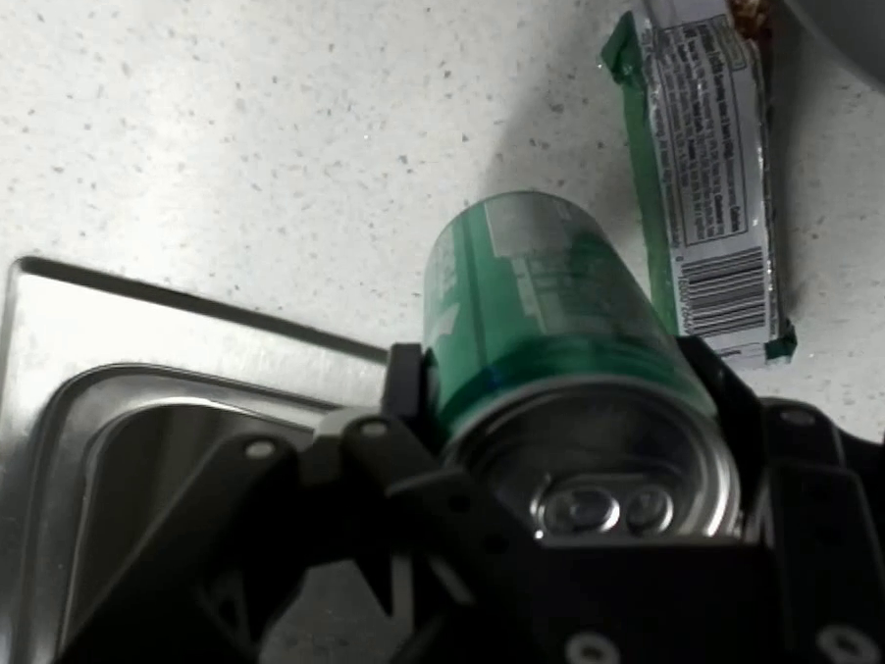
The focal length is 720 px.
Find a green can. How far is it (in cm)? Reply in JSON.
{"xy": [570, 402], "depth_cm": 12.5}
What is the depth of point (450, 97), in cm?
23.2
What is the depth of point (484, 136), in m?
0.237
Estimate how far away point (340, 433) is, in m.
0.123
